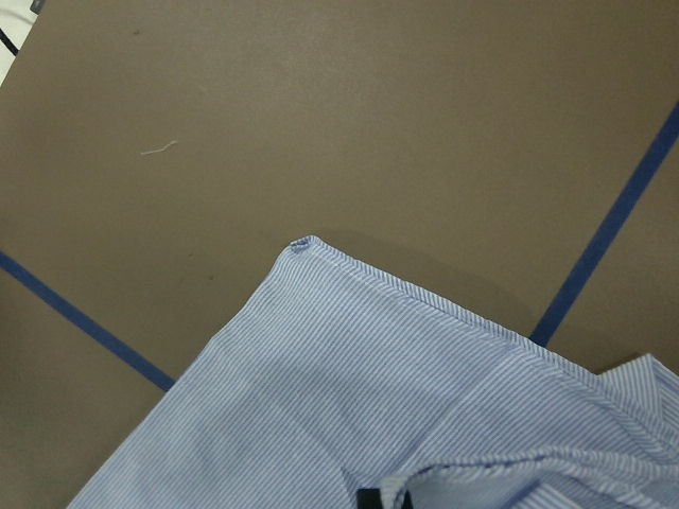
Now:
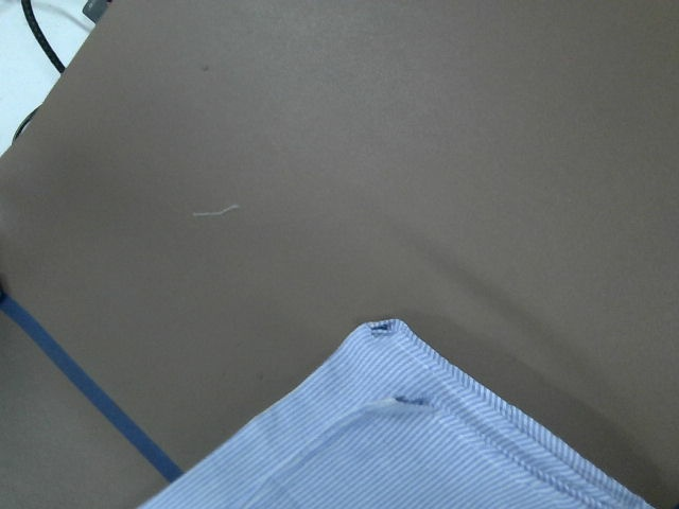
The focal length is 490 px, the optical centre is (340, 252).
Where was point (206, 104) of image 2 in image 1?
[141, 64]
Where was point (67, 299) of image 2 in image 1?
[43, 241]
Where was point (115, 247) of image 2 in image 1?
[78, 192]
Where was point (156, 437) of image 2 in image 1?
[130, 342]
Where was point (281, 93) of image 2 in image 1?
[201, 47]
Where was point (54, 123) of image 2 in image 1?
[16, 97]
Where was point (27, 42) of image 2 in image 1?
out of view
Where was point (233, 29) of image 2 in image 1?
out of view
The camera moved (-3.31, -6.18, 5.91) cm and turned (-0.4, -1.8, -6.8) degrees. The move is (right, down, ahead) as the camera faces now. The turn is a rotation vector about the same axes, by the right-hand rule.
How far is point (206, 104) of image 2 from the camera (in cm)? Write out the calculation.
Same point in image 1: (141, 64)
Lens distortion: small
With the camera's turn undone = (141, 64) rotated by (0.4, 1.8, 6.8) degrees = (182, 41)
Shift in y = 41 - 104 = -63 px
Pixels from centre = 41 - 252 = -211 px
Depth = (focal length × move down - pixels from centre × move ahead) / shift = (490 × (-6.18) - (-211) × 5.91) / (-63) = (-3028.2 - (-1247.01)) / (-63) = -1781.19 / (-63) = 28.3 cm
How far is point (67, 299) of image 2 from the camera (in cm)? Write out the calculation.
Same point in image 1: (43, 241)
Lens distortion: small
With the camera's turn undone = (43, 241) rotated by (0.4, 1.8, 6.8) degrees = (67, 204)
Shift in y = 204 - 299 = -95 px
Pixels from centre = 204 - 252 = -48 px
Depth = (focal length × move down - pixels from centre × move ahead) / shift = (490 × (-6.18) - (-48) × 5.91) / (-95) = (-3028.2 - (-283.68)) / (-95) = -2744.52 / (-95) = 28.9 cm
